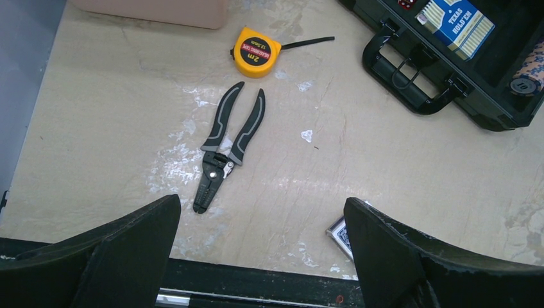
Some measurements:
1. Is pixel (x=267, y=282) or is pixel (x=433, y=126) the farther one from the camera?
pixel (x=433, y=126)
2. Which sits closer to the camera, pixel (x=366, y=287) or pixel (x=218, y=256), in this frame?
pixel (x=366, y=287)
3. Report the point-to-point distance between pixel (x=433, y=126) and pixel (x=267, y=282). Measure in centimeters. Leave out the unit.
32.3
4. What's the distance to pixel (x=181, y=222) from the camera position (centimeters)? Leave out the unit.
34.1
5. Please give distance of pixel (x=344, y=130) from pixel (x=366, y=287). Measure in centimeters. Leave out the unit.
29.4
